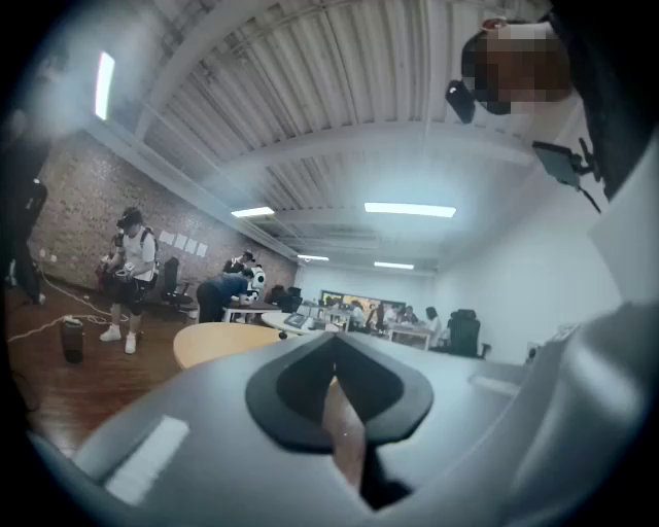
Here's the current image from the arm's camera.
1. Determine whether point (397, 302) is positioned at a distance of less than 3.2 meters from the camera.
no
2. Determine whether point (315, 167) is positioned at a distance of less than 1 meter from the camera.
no
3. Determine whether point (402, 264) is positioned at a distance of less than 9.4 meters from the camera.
yes
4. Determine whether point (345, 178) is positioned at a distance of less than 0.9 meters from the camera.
no
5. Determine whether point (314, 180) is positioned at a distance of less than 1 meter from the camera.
no
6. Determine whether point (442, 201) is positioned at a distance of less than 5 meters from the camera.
yes
